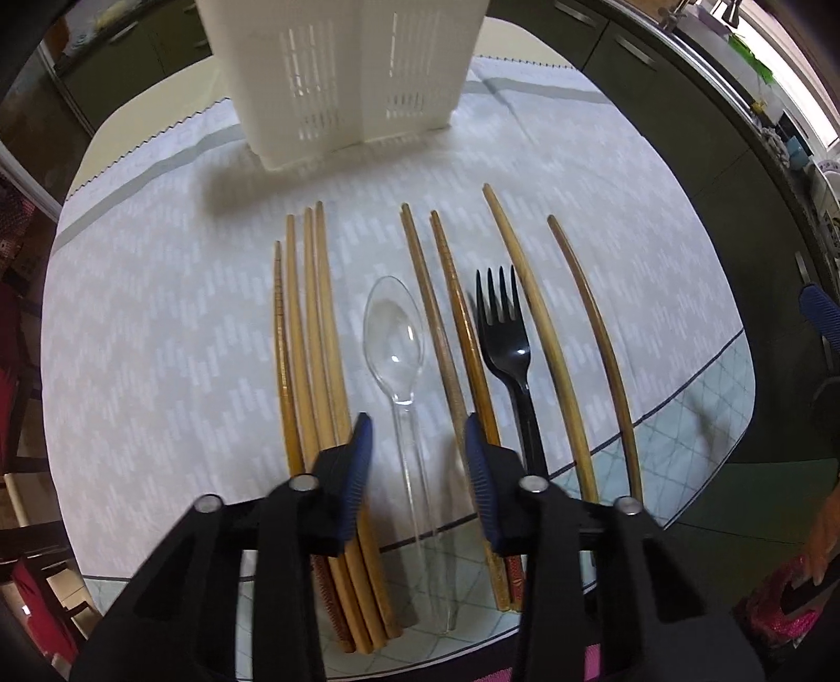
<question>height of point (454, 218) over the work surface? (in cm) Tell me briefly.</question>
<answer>It's 0.0 centimeters up.</answer>
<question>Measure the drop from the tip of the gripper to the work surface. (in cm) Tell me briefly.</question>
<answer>I'd estimate 1.6 centimeters.</answer>
